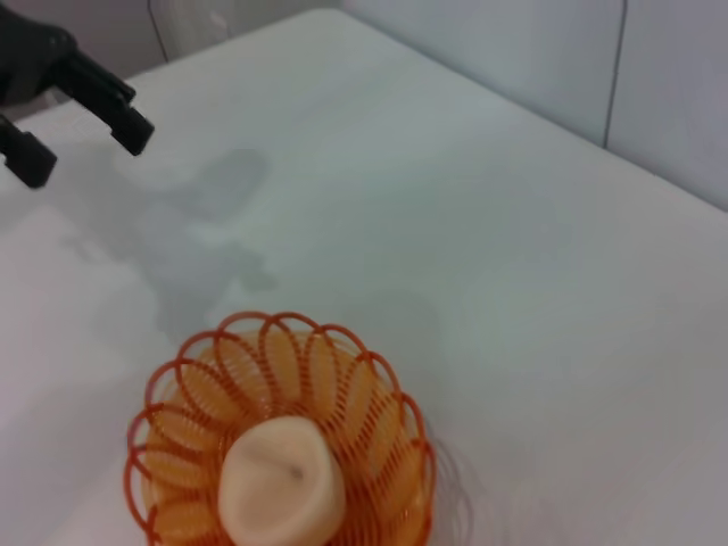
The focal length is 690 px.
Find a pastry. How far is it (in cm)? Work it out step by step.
Position in the image: (281, 481)
Edges: (220, 481), (344, 481)
Apparent size = 344 - 220 = 124 px
Actual size ≈ 5.7 cm
Distance from the camera = focal length * actual size / apparent size = 690 * 5.7 / 124 = 31.7 cm
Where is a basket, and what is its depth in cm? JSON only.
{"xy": [217, 381], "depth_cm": 37.8}
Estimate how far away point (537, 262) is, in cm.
47.1
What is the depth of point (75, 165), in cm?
61.7
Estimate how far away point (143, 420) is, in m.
0.346
